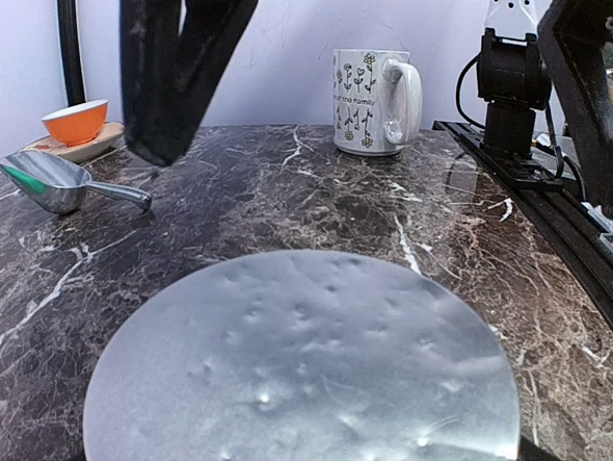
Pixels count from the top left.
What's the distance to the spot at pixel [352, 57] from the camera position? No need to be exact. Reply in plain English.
The distance between the lens and the spot at pixel [352, 57] is 0.35 meters.
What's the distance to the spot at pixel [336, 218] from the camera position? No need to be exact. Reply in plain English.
The distance between the lens and the spot at pixel [336, 218] is 0.26 meters.
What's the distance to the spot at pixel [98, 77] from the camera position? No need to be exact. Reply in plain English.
The distance between the lens and the spot at pixel [98, 77] is 0.63 meters.
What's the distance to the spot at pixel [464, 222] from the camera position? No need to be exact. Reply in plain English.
The distance between the lens and the spot at pixel [464, 222] is 0.26 meters.
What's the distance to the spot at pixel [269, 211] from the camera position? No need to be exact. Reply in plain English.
The distance between the lens and the spot at pixel [269, 211] is 0.27 meters.
